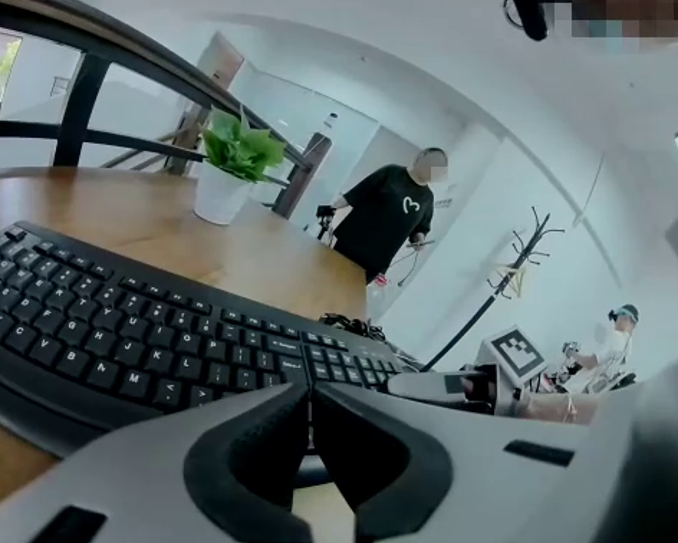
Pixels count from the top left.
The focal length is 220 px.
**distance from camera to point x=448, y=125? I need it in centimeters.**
267.1 centimeters.

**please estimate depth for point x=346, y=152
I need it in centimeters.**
319.9 centimeters.

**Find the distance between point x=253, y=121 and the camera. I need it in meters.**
0.706 meters.

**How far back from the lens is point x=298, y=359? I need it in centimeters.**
17.0 centimeters.

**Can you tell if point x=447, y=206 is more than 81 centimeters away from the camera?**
Yep.

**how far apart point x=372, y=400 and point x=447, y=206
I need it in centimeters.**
222.4 centimeters.

